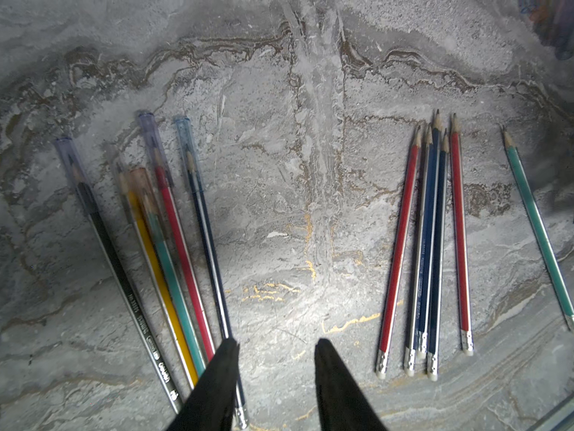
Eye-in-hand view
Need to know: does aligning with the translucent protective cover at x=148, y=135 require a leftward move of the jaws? Yes.
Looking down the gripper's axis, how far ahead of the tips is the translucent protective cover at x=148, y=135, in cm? 10.6 cm.
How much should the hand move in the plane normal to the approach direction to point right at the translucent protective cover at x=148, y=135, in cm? 8.4 cm to the left / 5.7 cm up.
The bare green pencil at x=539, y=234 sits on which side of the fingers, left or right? Right.
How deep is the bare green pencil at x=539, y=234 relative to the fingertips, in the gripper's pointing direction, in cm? 12.5 cm.
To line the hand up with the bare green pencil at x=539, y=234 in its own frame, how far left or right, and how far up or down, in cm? 22.8 cm to the right / 2.7 cm down.
